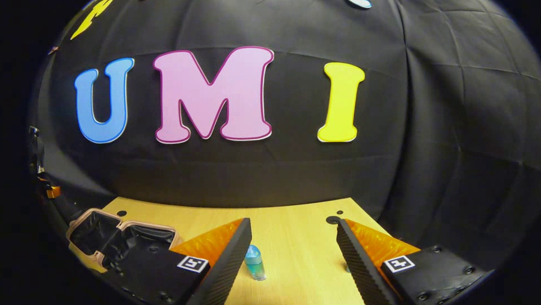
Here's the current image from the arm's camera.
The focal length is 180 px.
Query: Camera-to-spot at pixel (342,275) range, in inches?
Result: 12.6 inches.
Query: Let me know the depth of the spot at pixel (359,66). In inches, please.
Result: 19.9 inches.
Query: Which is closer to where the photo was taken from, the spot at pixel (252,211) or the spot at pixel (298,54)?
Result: The spot at pixel (298,54).
